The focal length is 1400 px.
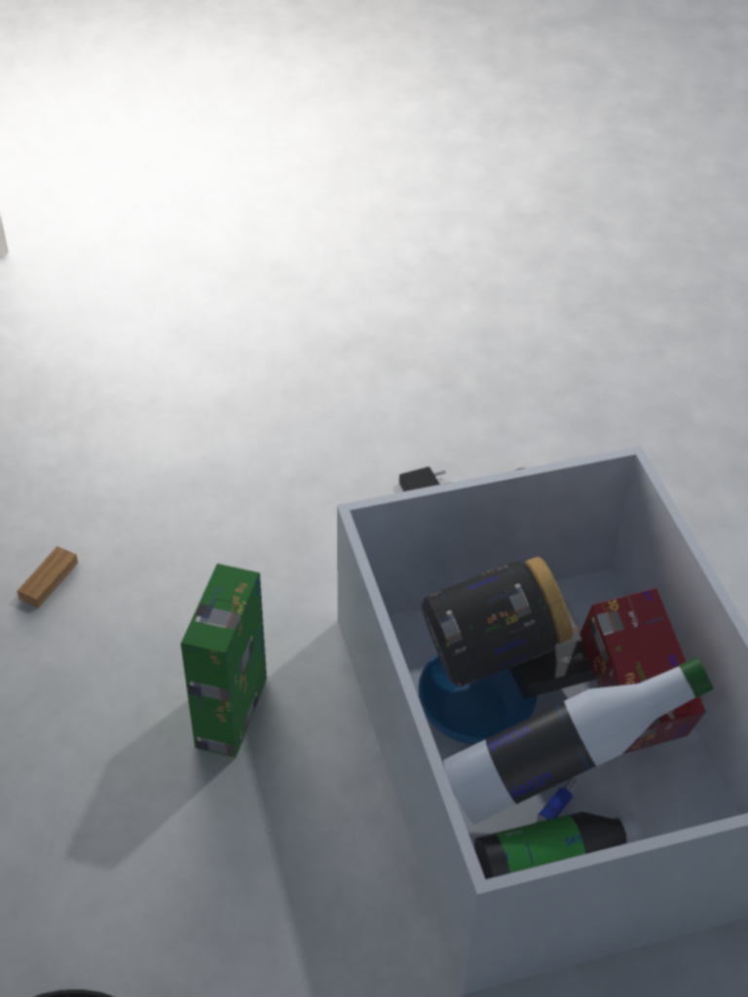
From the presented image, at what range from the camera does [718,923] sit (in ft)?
3.879

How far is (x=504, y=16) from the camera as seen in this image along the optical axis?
2.258 meters

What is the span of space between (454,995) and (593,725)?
246mm

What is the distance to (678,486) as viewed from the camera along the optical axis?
1540mm

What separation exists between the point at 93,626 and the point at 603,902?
1.902ft

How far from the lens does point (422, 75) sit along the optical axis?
2127mm

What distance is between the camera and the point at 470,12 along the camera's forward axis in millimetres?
2265

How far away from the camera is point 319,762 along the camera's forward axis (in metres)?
1.290

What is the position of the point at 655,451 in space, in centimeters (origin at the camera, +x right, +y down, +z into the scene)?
(31.7, -5.3, 157.7)

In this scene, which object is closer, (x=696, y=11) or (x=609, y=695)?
(x=609, y=695)

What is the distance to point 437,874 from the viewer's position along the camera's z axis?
3.765 ft

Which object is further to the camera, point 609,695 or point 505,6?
point 505,6

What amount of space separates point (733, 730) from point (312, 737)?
1.253ft

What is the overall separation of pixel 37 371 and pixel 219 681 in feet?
1.973

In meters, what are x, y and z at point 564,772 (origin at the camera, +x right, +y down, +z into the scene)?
(0.158, 0.228, 1.167)

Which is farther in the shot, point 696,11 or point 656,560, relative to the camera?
point 696,11

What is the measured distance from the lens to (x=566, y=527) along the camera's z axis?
1.382m
